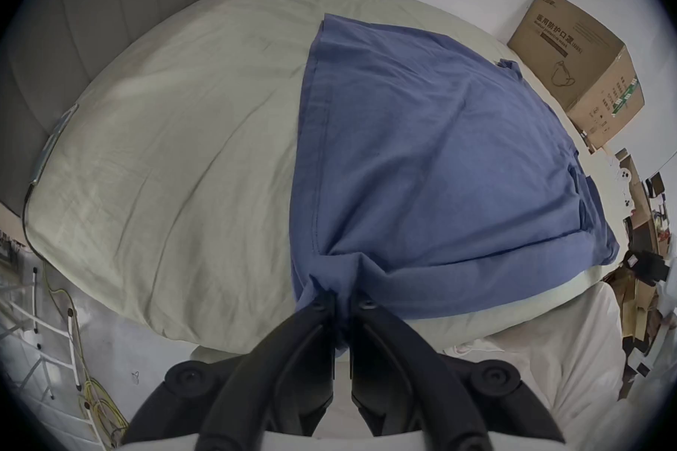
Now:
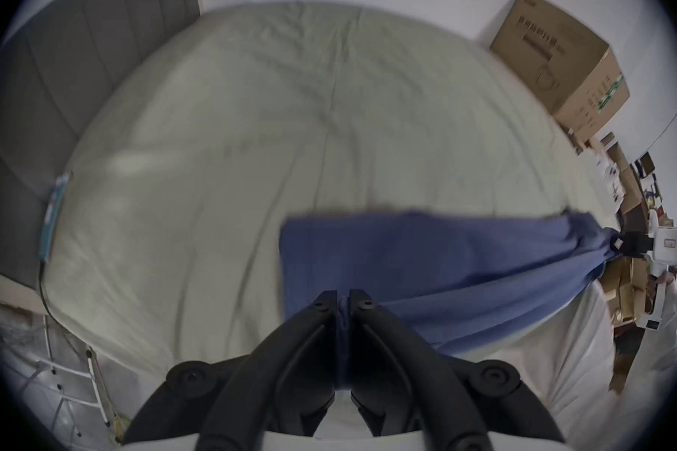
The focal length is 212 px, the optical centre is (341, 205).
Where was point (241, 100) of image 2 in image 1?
[248, 37]
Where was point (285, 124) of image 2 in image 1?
[287, 53]
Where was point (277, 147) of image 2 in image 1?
[274, 67]
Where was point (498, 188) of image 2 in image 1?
[512, 144]
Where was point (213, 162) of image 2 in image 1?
[209, 77]
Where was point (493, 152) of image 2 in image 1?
[505, 114]
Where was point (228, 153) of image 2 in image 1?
[225, 71]
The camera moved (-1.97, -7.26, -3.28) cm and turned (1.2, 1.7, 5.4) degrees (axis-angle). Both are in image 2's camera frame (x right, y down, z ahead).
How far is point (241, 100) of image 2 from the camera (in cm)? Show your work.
Match in image 1: (248, 37)
Lens distortion: too large to triangulate
Depth ≈ 25.4 cm
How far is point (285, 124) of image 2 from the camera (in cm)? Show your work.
Match in image 1: (287, 53)
Lens distortion: too large to triangulate
Depth ≈ 24.2 cm
